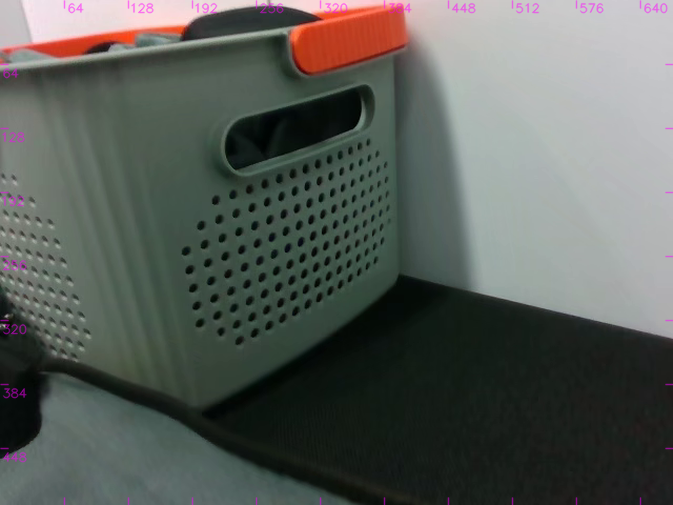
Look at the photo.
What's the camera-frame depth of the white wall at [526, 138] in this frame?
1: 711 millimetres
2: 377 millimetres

2

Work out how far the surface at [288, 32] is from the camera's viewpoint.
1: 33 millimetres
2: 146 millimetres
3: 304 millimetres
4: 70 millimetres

3

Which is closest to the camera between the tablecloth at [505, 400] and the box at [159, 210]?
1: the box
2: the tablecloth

1

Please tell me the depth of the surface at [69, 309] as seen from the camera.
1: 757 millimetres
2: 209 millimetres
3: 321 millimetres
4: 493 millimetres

3

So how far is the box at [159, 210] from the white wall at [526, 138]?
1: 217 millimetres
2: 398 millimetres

1

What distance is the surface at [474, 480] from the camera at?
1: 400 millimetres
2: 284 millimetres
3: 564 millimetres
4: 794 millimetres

2

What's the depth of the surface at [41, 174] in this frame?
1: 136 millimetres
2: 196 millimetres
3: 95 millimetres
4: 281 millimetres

4

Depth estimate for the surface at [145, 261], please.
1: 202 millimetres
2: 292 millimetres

2

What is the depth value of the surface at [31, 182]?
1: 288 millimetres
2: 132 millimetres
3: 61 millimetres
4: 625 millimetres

1

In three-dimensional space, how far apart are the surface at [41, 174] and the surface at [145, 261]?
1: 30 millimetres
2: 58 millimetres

2

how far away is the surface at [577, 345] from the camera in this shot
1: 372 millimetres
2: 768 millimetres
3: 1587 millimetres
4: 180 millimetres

1

